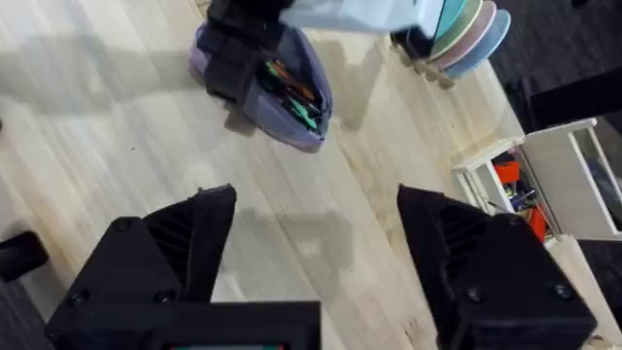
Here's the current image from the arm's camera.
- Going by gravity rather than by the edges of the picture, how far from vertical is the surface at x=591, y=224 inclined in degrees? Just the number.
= 8
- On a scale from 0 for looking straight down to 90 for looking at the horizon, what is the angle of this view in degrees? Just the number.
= 13
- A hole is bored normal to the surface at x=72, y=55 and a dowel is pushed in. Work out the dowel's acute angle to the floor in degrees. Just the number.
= 90
